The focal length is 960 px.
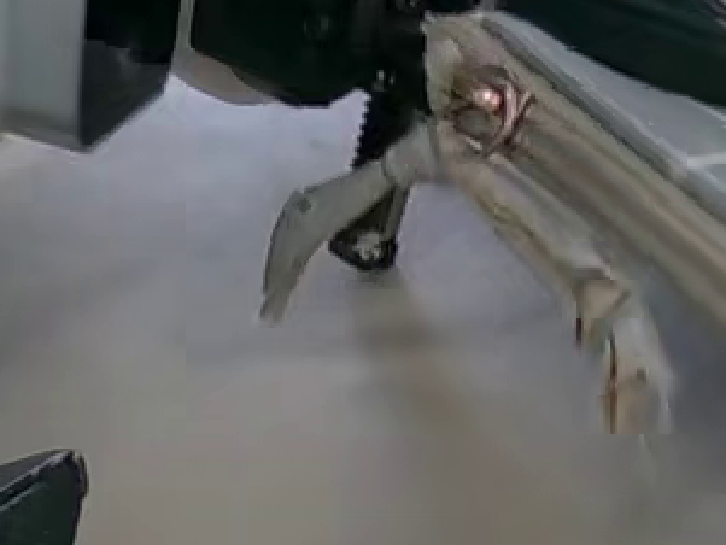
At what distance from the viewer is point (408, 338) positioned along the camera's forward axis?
0.628 feet

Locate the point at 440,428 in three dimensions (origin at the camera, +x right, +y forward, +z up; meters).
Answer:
(0.014, 0.171, -0.028)

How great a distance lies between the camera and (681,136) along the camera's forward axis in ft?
0.45

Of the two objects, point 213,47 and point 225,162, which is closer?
point 213,47

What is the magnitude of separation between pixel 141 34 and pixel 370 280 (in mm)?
78

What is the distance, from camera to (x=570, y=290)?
138 mm

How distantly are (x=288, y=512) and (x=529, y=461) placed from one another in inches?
1.66

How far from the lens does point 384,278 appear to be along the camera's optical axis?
8.16 inches

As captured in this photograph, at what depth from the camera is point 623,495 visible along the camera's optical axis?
0.484 ft

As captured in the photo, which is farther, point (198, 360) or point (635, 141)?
point (198, 360)

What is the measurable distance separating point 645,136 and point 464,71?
0.03m

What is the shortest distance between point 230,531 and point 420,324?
0.196ft

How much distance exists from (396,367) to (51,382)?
7.4 centimetres

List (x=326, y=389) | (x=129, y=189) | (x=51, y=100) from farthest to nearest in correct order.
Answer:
(x=129, y=189), (x=326, y=389), (x=51, y=100)

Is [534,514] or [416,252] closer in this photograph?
[534,514]

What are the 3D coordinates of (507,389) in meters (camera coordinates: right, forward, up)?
(0.027, 0.175, -0.022)

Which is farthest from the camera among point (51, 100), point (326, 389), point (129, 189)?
point (129, 189)

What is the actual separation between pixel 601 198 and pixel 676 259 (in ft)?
0.05

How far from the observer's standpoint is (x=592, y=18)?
15.7 cm

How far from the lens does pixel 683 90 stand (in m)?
0.15

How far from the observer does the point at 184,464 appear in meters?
0.17

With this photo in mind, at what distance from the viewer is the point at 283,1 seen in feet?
0.54

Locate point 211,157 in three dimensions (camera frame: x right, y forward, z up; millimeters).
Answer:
(-41, 257, 30)
